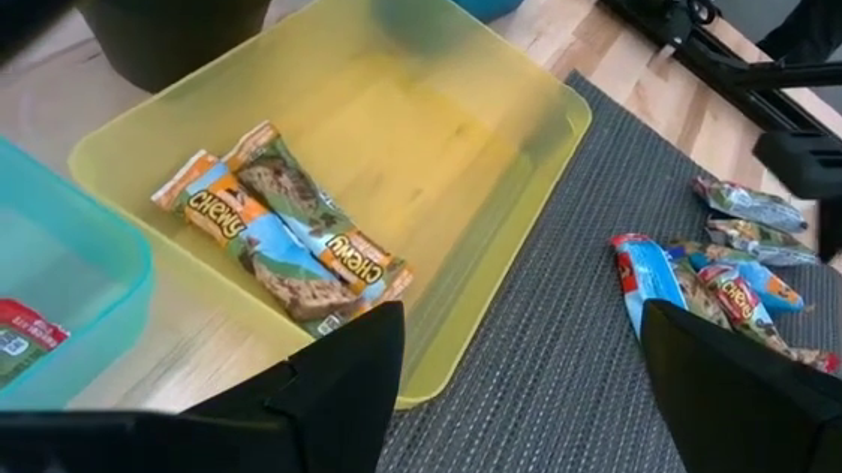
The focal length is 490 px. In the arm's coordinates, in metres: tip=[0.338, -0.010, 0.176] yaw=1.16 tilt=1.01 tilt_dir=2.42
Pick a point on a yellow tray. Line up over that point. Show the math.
Yellow tray: pixel (495, 116)
Spot straight below the gripper: (346, 455)
Offset right in the picture ≈ 0.074 m
Offset up in the picture ≈ 0.257 m
Picture right, in the arm's axes = (cos(yaw), sin(yaw)) = (cos(1.16), sin(1.16)) = (0.399, 0.917)
Picture up, in the arm's axes = (-sin(yaw), cos(yaw)) = (-0.917, 0.399)
Move = offset right * picture right + offset up * picture up = 0.074 * (0.399, 0.917) + 0.257 * (-0.917, 0.399) = (-0.206, 0.170) m
Goal = tip + move = (0.338, -0.010) + (-0.206, 0.170) = (0.132, 0.160) m
Length of the move = sqrt((-0.206)^2 + 0.170^2) = 0.267 m
Lined up already (within 0.02 m)? 0.267 >= 0.02, so no
